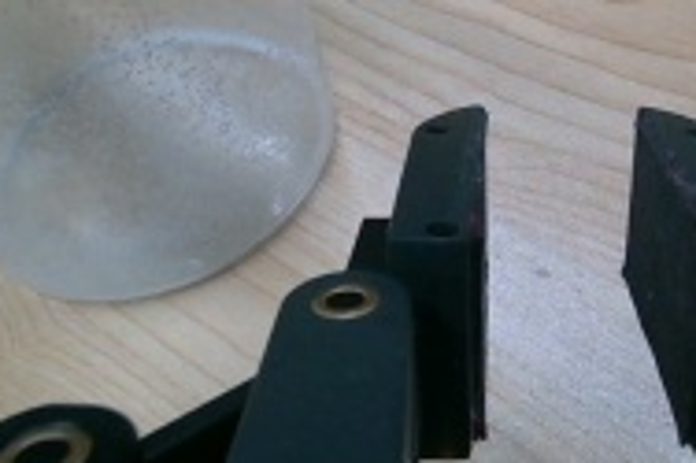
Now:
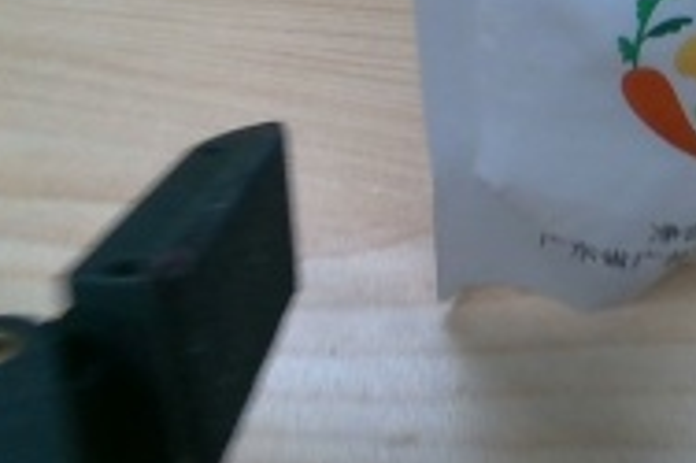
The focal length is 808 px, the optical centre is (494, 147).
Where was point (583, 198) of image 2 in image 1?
out of view
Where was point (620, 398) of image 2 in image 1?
out of view
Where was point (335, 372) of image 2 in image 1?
out of view
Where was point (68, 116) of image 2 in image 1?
out of view
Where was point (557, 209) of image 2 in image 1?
out of view
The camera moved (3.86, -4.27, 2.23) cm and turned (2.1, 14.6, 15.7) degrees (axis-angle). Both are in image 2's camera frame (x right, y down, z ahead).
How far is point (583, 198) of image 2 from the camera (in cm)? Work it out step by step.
Same point in image 1: out of view, so can't triangulate
Depth by eye ≈ 13.6 cm
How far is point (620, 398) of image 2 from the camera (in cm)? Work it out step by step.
Same point in image 1: out of view, so can't triangulate
Depth by eye ≈ 15.1 cm
